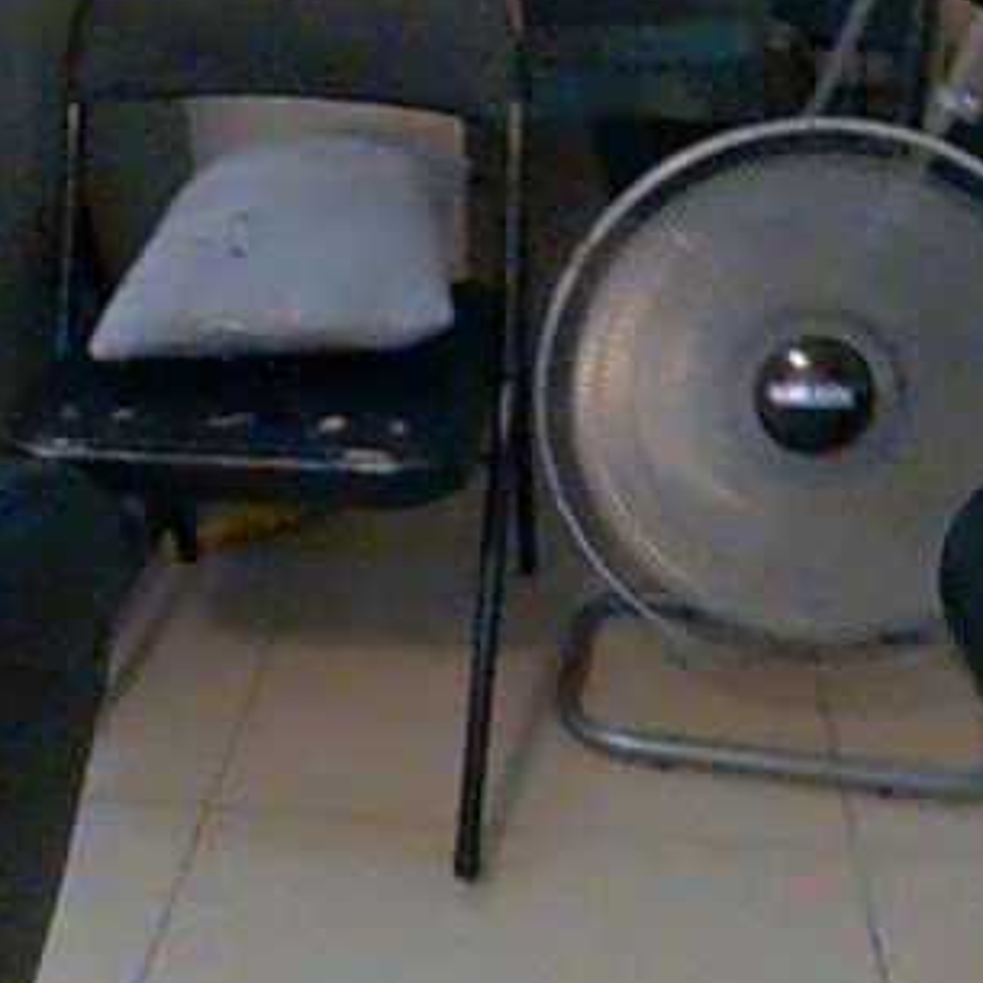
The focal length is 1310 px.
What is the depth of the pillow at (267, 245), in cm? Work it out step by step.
Real size ≈ 23.7 cm
Edges: (143, 250), (445, 240)
Size in pixels = √((445 - 143)² + (250 - 240)²) = 302 px
Depth = focal length · real size / size in pixels = 1310 · 23.7 / 302 = 102.8 cm
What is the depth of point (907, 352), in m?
1.015
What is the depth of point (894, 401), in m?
1.014
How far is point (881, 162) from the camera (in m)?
1.040
